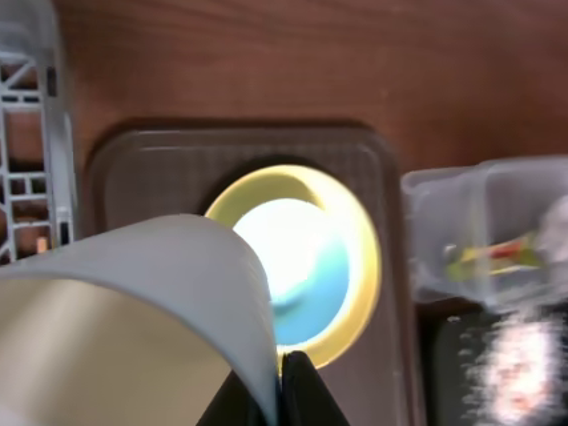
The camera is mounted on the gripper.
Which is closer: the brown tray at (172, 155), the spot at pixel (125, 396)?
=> That would be the spot at pixel (125, 396).
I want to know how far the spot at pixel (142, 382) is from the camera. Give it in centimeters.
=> 13.0 cm or so.
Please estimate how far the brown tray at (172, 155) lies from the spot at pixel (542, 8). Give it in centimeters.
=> My estimate is 53.2 cm.
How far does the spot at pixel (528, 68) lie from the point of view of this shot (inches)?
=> 22.2 in or so.
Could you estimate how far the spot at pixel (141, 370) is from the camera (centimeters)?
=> 13.1 cm.
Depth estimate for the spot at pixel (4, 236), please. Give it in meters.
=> Its depth is about 0.302 m.
